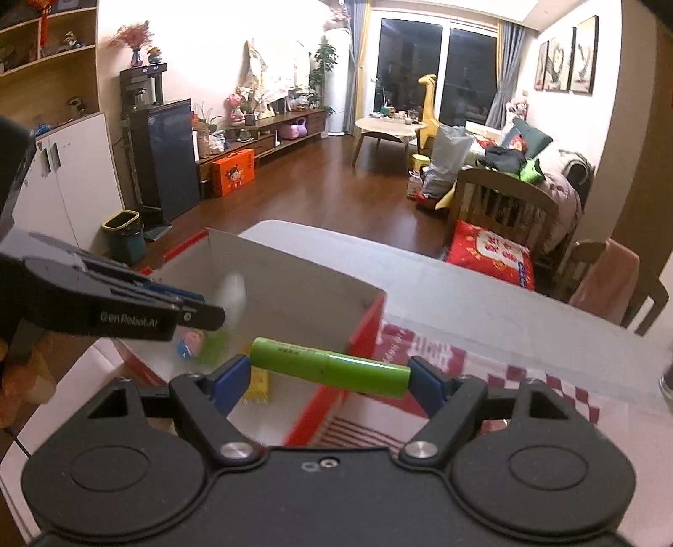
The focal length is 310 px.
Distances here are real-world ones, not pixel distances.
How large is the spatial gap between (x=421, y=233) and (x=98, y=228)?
222.4 centimetres

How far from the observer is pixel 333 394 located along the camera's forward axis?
28.1 cm

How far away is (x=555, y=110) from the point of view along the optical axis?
2101 mm

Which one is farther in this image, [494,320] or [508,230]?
[508,230]

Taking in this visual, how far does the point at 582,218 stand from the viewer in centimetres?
151.2

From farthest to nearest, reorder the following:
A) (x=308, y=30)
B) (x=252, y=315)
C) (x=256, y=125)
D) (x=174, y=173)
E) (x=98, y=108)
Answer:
(x=308, y=30) > (x=256, y=125) > (x=174, y=173) > (x=98, y=108) > (x=252, y=315)

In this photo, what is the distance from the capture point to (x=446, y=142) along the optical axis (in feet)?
6.88

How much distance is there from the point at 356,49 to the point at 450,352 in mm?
4860

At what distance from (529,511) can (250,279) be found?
0.44 m

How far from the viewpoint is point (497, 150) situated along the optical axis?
2037 mm

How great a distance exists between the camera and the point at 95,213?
1.51 metres

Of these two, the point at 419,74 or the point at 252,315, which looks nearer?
the point at 252,315

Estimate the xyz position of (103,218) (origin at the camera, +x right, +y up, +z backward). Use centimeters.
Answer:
(-144.0, 44.1, -158.1)

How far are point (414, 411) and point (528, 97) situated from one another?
4743 mm

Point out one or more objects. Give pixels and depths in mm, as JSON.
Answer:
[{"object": "green tube", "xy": [329, 367], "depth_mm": 131}, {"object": "floor", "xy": [320, 194], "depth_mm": 2609}]

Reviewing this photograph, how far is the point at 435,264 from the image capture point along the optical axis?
1.896ft

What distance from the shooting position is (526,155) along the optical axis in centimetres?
225.5

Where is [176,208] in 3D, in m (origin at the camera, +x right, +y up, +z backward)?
(-1.169, 0.610, -2.140)
